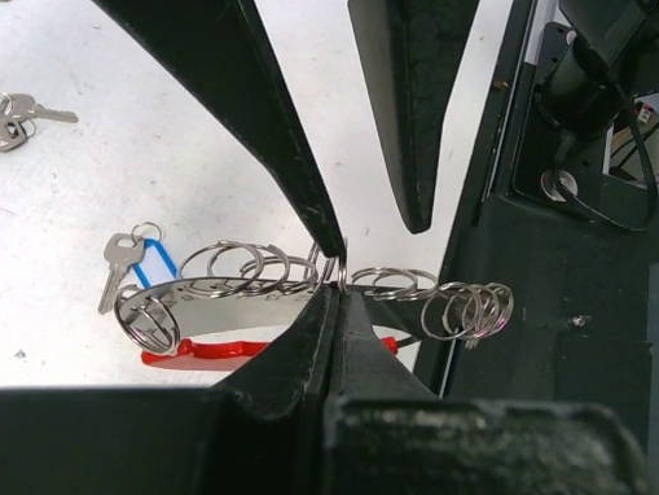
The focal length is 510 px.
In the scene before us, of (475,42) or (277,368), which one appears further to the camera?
(475,42)

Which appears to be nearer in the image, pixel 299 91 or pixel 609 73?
pixel 609 73

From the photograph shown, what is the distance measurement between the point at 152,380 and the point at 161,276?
0.064 metres

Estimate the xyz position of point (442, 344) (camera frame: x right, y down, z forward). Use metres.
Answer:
(0.074, 0.063, 0.331)

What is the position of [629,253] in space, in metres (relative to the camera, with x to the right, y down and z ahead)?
(0.226, 0.004, 0.368)

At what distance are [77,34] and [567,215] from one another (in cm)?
40.2

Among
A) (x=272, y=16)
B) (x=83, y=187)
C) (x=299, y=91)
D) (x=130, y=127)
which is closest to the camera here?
(x=83, y=187)

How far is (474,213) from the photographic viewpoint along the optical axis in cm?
37.6

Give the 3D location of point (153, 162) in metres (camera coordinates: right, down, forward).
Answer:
(-0.123, -0.059, 0.361)

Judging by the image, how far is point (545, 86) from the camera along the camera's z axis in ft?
1.310

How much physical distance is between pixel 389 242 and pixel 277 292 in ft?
0.686

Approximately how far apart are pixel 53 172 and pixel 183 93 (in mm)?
107

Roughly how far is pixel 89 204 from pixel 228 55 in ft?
0.977

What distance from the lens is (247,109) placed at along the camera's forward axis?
92mm

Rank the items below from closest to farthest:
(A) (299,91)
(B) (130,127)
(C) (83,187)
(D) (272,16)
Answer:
1. (C) (83,187)
2. (B) (130,127)
3. (A) (299,91)
4. (D) (272,16)

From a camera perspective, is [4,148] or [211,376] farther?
[4,148]

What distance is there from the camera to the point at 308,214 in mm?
119

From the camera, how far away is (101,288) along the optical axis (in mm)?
322

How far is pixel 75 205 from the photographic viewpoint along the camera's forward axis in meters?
0.343

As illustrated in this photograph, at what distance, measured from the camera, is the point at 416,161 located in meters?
0.115

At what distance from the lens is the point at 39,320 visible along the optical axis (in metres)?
0.310

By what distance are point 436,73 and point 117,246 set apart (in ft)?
0.930

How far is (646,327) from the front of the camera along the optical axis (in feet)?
1.132
